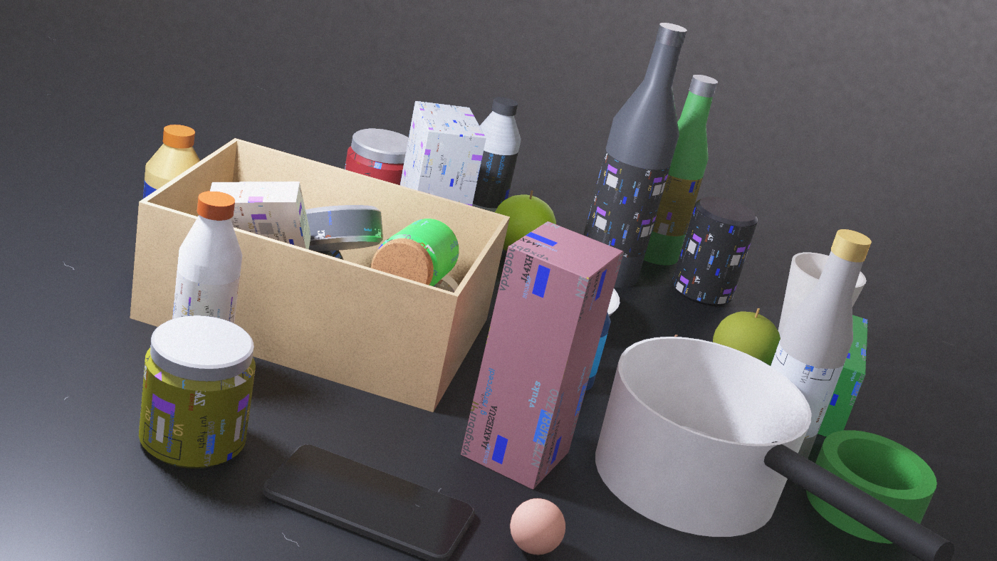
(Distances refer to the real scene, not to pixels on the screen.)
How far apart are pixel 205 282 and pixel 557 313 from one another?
0.978 feet

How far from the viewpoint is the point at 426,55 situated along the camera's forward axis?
208.0 cm

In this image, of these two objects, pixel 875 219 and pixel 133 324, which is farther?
pixel 875 219

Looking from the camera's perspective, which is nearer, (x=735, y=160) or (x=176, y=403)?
(x=176, y=403)

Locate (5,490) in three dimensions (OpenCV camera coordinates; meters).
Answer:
(-0.361, 0.154, 0.883)

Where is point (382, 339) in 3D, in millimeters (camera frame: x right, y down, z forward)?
(-103, 52, 1073)

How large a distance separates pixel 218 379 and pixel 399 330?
19.8 cm

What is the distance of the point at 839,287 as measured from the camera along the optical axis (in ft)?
3.444

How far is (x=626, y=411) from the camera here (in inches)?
39.75

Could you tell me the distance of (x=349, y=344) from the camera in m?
1.084

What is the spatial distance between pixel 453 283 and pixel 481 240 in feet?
0.173

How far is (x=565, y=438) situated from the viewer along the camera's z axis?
1.046m

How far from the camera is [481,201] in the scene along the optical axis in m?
1.496

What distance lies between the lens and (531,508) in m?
0.925

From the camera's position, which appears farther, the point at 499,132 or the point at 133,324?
the point at 499,132

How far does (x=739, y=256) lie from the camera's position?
1.387 meters

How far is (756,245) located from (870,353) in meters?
0.273
